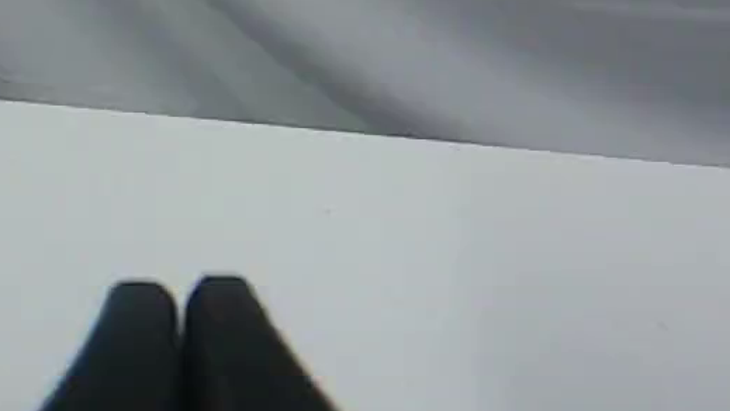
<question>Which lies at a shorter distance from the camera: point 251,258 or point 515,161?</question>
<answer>point 251,258</answer>
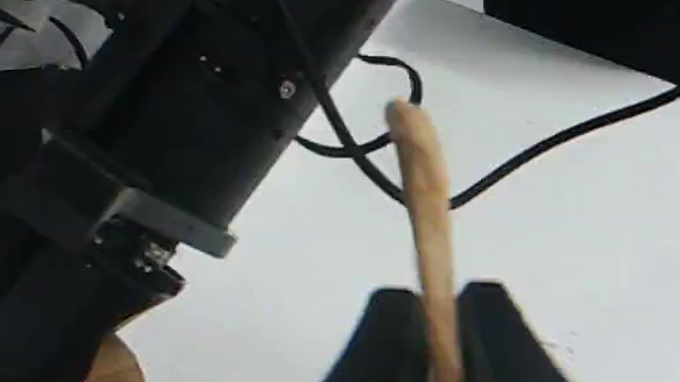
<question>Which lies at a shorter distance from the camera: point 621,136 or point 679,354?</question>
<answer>point 679,354</answer>
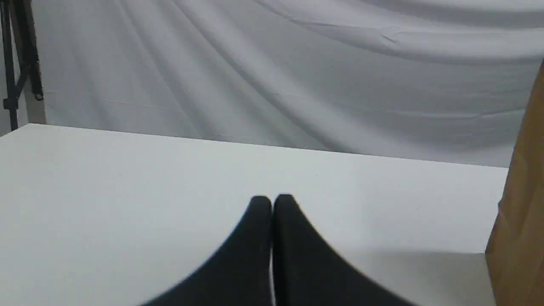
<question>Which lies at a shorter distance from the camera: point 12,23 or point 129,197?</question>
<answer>point 129,197</answer>
